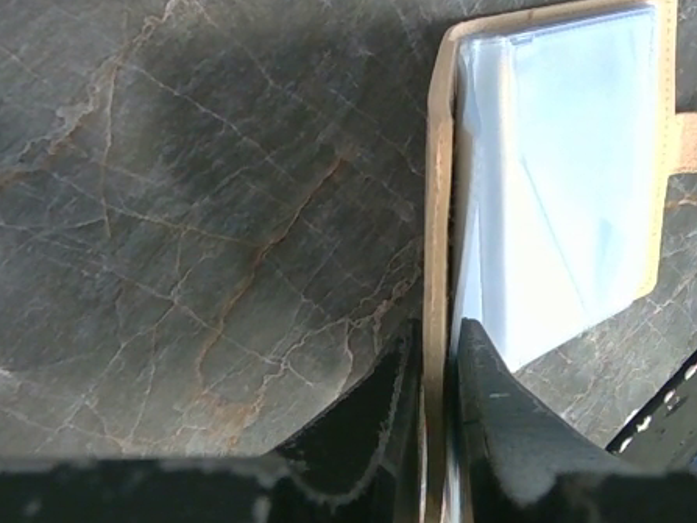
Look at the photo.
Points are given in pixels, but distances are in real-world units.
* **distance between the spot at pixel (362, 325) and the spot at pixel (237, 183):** 5.2 centimeters
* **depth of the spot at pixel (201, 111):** 13.8 centimeters
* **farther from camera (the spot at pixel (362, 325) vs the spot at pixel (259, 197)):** The spot at pixel (362, 325)
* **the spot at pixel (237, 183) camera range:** 14.7 centimeters
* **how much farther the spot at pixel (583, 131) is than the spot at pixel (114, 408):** 2.5 centimeters
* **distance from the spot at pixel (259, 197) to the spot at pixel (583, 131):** 9.0 centimeters
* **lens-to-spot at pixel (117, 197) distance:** 13.7 centimeters
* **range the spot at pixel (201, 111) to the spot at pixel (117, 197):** 2.3 centimeters
